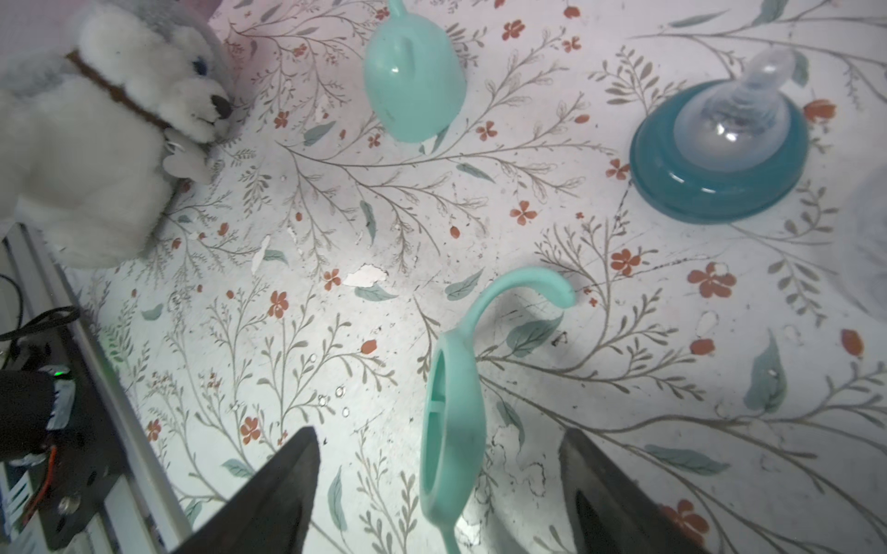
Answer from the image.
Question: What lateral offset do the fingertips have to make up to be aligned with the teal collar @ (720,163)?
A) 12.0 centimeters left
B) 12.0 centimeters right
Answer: B)

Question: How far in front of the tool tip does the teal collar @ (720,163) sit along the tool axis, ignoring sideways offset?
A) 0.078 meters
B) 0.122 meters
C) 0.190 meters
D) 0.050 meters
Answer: A)

